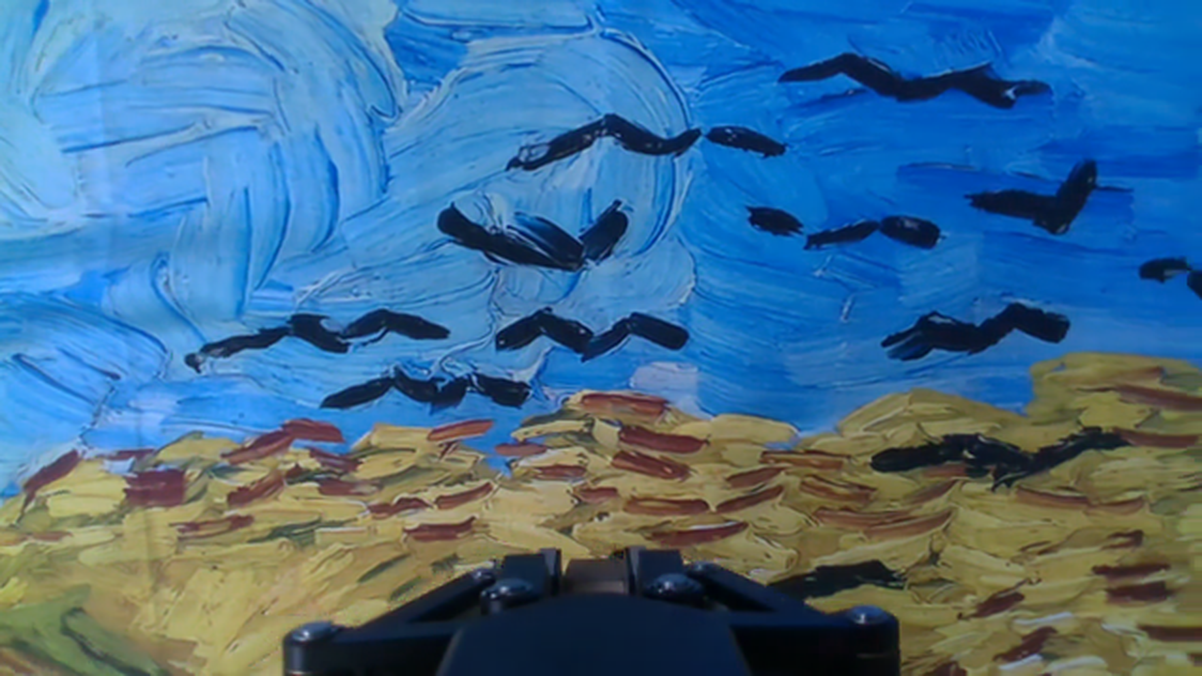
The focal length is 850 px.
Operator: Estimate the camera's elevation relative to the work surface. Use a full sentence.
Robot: The camera is 32.3 cm above the work surface.
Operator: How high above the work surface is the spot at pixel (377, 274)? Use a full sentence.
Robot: Relative to the work surface, the height of the spot at pixel (377, 274) is 0.0 cm.
